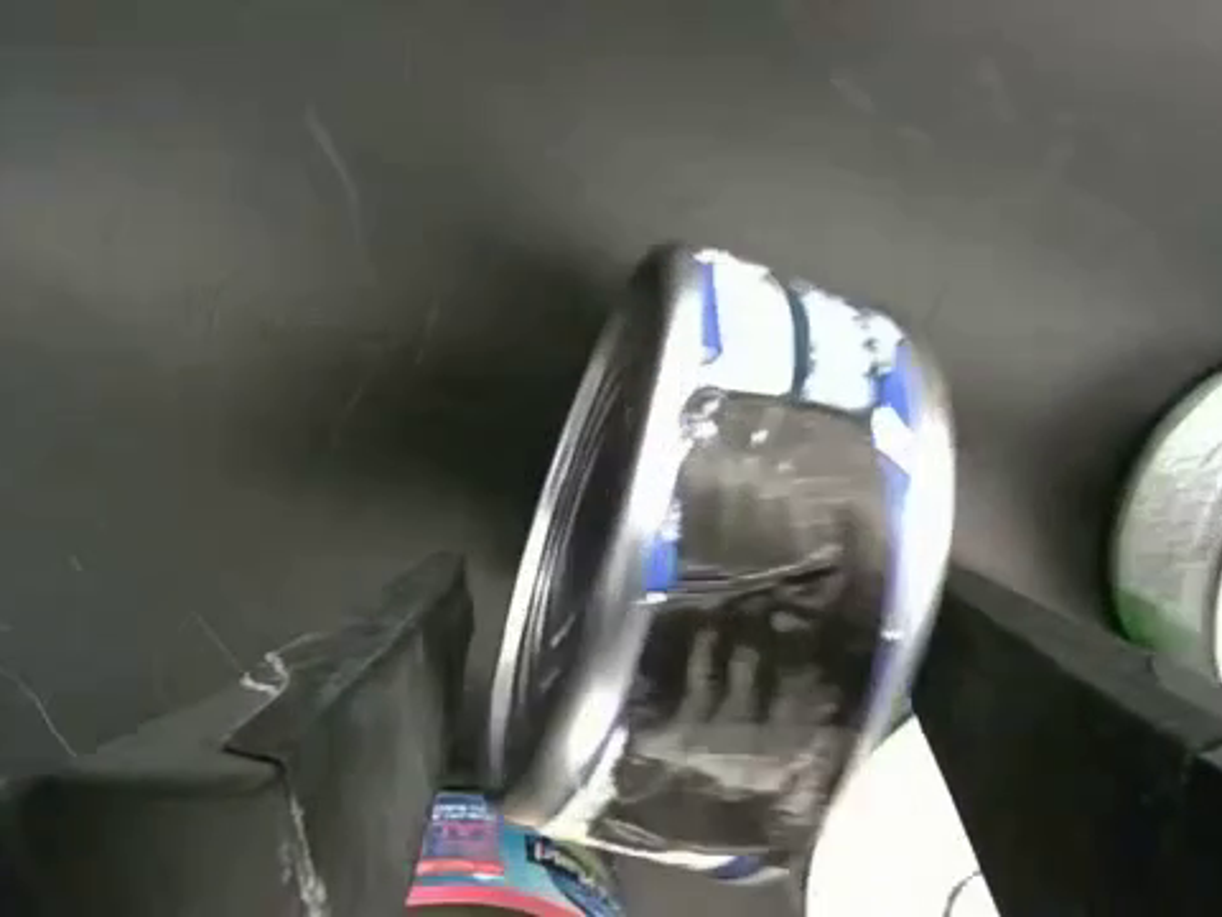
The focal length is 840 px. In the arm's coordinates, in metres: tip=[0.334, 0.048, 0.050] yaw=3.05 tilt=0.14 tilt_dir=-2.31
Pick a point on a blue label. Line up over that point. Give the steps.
Blue label: pixel (780, 436)
Spot straight below the gripper: (702, 594)
Gap right in the picture ≈ 0.005 m
Gap up in the picture ≈ 0.026 m
Picture right, in the arm's axes = (cos(yaw), sin(yaw)) = (cos(3.05), sin(3.05)) = (-0.996, 0.091)
Picture up, in the arm's axes = (-sin(yaw), cos(yaw)) = (-0.091, -0.996)
Move = gap right * picture right + gap up * picture up = 0.005 * (-0.996, 0.091) + 0.026 * (-0.091, -0.996) = (-0.007, -0.025) m
Goal = tip + move = (0.334, 0.048) + (-0.007, -0.025) = (0.327, 0.023) m
Length of the move = sqrt((-0.007)^2 + (-0.025)^2) = 0.026 m
Lined up already (within 0.02 m)? 0.026 >= 0.02, so no
